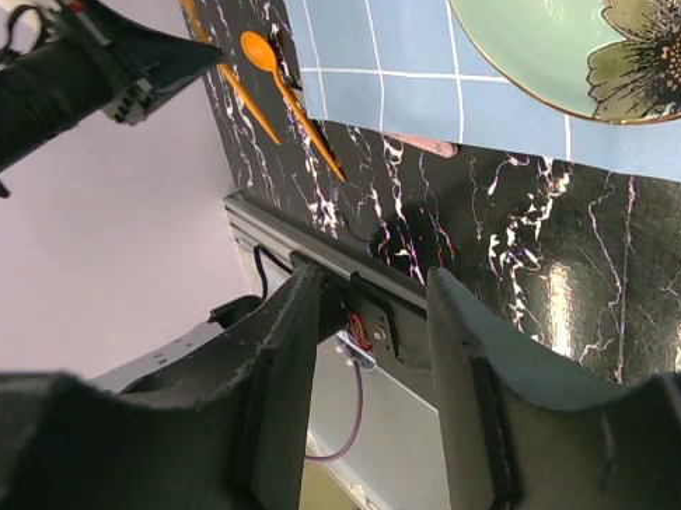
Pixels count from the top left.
[request] Is the spoon near (x=255, y=45) within reach for the gripper fingertips if they can only go 100 cm in a straight line?
[reply] Yes.
[request] Is the blue placemat near (x=390, y=62) within 10 cm of the gripper fingertips along a straight line?
[reply] No.
